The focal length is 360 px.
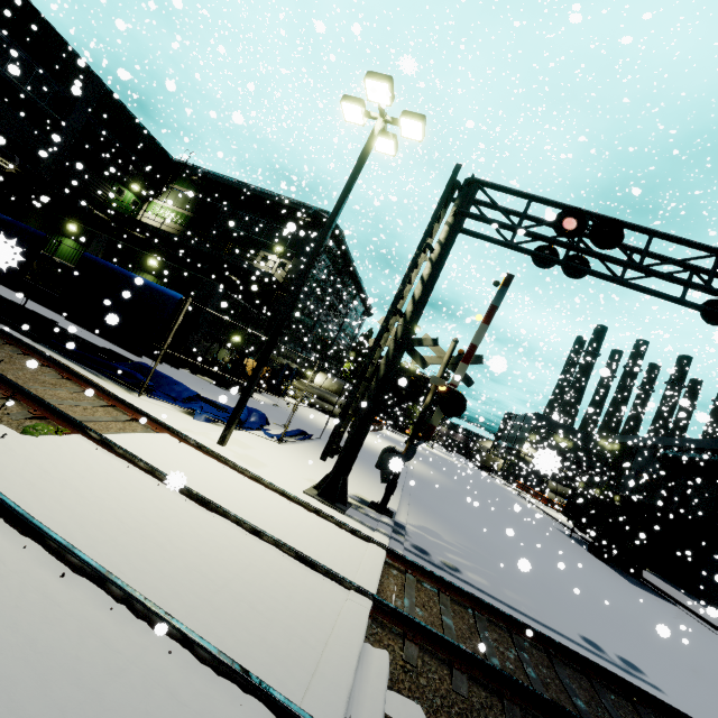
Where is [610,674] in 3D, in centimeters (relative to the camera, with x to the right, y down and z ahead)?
(429, 538, 611)

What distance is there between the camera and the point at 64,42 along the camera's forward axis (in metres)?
22.5

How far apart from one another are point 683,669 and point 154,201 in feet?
135

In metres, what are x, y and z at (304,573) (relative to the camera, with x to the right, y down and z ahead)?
(-0.75, 2.95, 4.92)

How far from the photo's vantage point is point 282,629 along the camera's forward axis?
12.1ft

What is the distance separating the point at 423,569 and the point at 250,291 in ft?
84.6

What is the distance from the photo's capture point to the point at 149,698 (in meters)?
2.48

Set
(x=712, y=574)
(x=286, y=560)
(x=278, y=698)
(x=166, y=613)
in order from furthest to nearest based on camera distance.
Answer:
(x=712, y=574) > (x=286, y=560) > (x=166, y=613) > (x=278, y=698)

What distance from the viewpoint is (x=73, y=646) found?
258 cm

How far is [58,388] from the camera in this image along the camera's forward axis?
782cm

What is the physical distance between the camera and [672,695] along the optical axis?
288 inches

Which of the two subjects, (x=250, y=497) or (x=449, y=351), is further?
(x=449, y=351)

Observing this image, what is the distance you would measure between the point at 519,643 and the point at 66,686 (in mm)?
6559

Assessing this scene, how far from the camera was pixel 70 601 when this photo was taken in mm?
2908

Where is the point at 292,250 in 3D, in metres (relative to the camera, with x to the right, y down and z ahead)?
(-5.34, -8.67, 28.73)

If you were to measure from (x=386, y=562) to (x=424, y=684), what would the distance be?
2795 millimetres

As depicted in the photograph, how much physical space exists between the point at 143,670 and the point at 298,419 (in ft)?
63.3

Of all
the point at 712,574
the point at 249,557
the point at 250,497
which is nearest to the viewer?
the point at 249,557

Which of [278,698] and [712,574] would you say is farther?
[712,574]

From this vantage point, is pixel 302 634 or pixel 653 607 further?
pixel 653 607

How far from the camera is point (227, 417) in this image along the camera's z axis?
41.2 ft

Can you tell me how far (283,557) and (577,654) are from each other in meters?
5.50

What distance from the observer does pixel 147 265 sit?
21078mm
